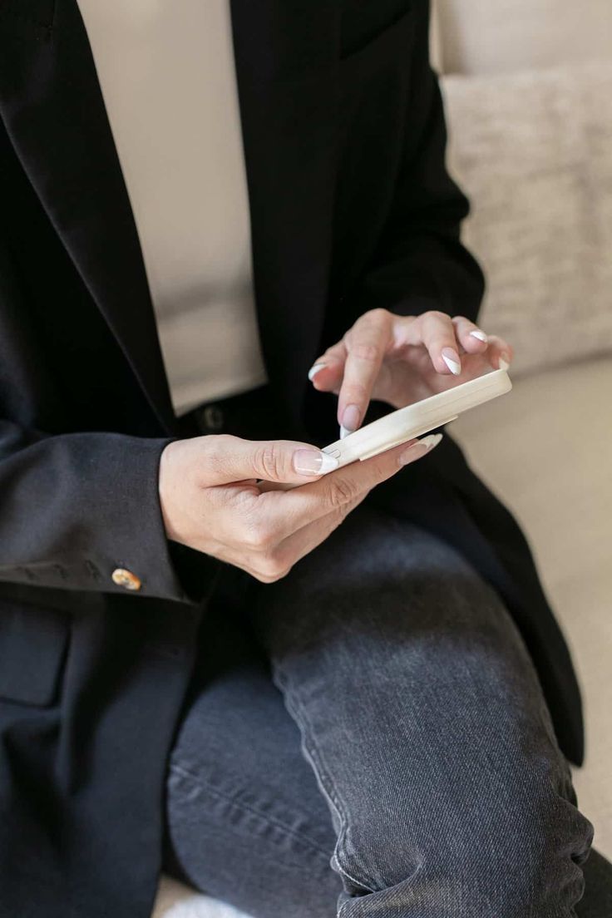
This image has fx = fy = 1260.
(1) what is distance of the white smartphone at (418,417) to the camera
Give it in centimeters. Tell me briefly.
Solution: The white smartphone at (418,417) appears at a camera distance of 74.3 cm.
